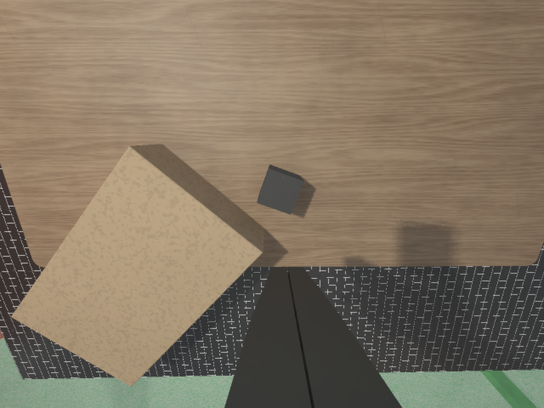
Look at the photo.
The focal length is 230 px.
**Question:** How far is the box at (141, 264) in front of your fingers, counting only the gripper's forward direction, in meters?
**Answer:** 0.092 m

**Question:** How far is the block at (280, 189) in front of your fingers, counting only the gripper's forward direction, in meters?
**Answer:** 0.112 m

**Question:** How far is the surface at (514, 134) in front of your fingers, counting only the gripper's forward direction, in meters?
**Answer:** 0.139 m

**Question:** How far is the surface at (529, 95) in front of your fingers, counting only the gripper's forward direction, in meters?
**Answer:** 0.140 m

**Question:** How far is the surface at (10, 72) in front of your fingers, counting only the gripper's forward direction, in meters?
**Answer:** 0.156 m

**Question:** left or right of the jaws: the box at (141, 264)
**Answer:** left

